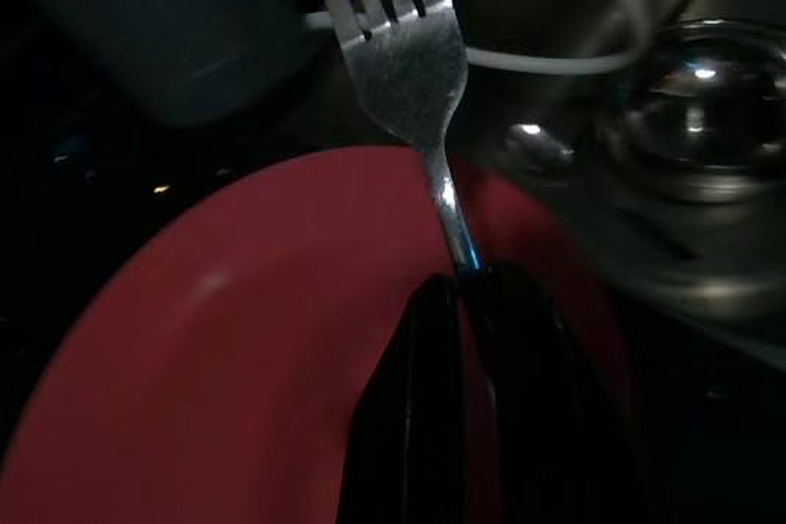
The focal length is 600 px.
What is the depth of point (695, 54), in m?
0.461
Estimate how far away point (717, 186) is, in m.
0.422
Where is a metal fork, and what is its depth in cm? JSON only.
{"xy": [401, 46], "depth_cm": 11.6}
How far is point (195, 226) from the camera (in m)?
0.238
